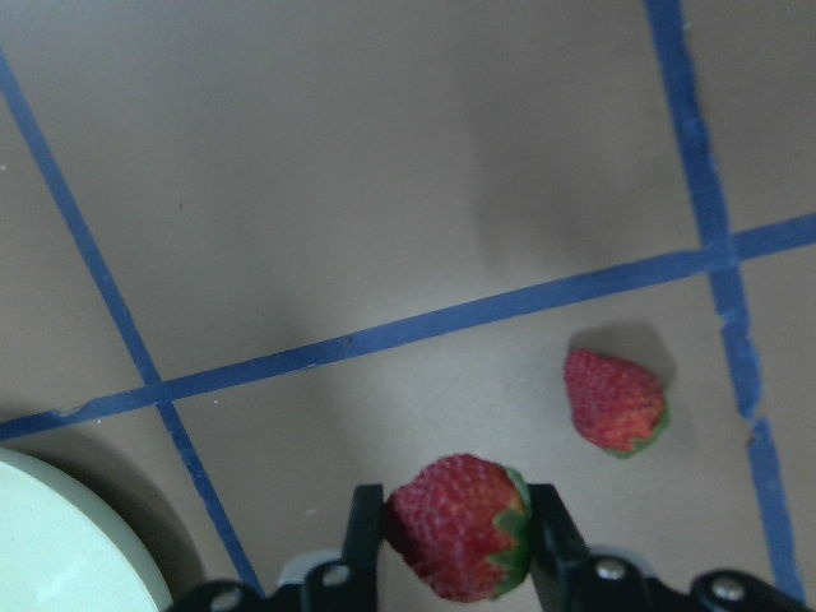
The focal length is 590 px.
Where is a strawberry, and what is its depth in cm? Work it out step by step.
Location: (457, 522)
Edge pixels: (385, 527), (527, 527)
Size in the image = 527 − 385 = 142 px
Physical size ≈ 3.3 cm
Distance = focal length × physical size / size in the image = 590 × 3.3 / 142 = 13.7 cm
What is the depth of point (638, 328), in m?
0.208
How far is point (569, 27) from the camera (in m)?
0.183
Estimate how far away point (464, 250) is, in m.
0.214
